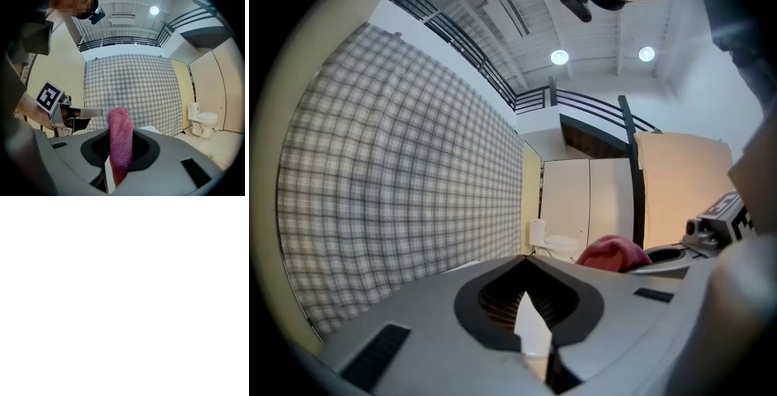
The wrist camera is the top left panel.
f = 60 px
The pink cloth seen at (119, 139) lies at a distance from the point at (102, 86) of about seventy centimetres.
Checking the pink cloth seen at (119, 139) against the point at (97, 98), the farther from the camera turns out to be the point at (97, 98).
The z-distance from the camera to the point at (102, 86) is seventy centimetres.
The camera is separated from the point at (85, 87) by sixty-nine centimetres.
Seen from the camera, the point at (164, 109) lies at a depth of seventy centimetres.
The z-distance from the camera to the point at (124, 83) is seventy-one centimetres.
